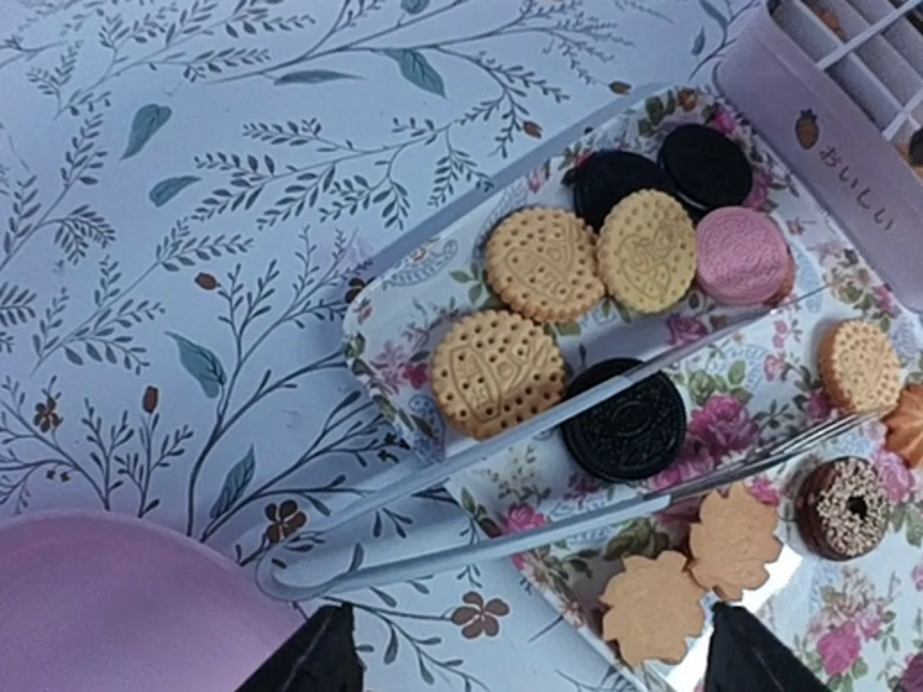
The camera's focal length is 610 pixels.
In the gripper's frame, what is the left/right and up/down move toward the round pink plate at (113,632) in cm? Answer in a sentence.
Aiming the tool tip at the round pink plate without moving forward requires 14.6cm to the left and 7.7cm down.
